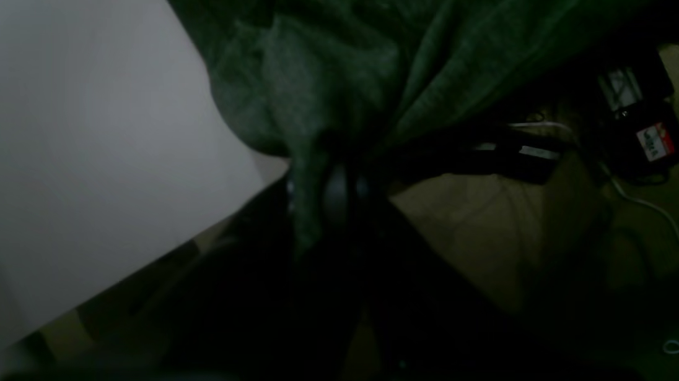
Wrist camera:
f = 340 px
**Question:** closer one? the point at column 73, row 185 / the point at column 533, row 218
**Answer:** the point at column 73, row 185

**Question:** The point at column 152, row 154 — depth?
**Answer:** Approximately 212 millimeters.

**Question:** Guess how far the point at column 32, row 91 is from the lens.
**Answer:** 213 millimeters.

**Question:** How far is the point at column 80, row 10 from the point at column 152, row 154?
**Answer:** The distance is about 92 millimeters.

